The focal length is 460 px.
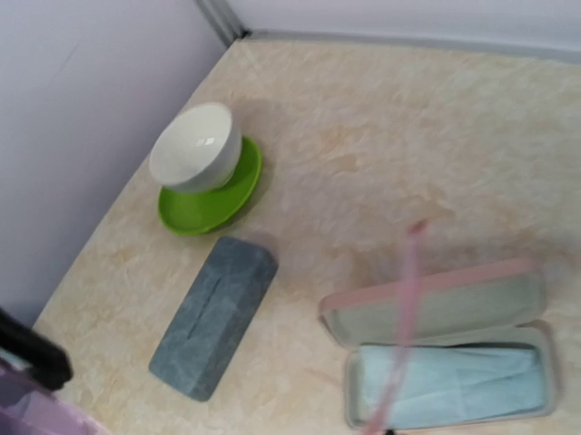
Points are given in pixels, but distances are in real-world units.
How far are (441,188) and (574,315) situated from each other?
172 mm

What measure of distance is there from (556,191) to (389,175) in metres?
0.166

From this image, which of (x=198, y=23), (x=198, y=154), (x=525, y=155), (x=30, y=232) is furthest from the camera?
(x=198, y=23)

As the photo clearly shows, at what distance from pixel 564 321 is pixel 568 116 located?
0.692 feet

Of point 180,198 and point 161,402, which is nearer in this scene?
point 161,402

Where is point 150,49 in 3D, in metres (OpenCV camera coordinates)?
(-0.219, -0.272, 0.707)

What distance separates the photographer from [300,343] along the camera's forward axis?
41.9 centimetres

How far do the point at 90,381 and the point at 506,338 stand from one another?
1.484 feet

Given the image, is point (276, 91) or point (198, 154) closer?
point (198, 154)

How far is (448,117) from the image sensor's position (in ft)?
1.567

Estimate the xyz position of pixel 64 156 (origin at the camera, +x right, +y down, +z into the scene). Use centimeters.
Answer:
(-32.8, -9.1, 64.2)

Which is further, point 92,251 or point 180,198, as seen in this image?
point 92,251

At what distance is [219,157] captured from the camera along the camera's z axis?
50.9cm

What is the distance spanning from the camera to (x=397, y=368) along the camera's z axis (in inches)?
14.15

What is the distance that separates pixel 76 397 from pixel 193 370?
0.204m

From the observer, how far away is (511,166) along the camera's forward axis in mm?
415

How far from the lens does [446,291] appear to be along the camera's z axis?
11.89 inches

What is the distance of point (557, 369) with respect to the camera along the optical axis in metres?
0.310

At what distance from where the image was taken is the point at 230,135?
1.700ft

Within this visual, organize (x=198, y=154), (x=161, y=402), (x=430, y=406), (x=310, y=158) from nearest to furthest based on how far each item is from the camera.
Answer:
1. (x=430, y=406)
2. (x=161, y=402)
3. (x=310, y=158)
4. (x=198, y=154)

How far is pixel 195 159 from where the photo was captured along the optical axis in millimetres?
588

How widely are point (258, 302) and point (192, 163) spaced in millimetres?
221

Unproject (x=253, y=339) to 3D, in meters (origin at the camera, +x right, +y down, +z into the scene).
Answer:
(-0.032, 0.119, 0.444)
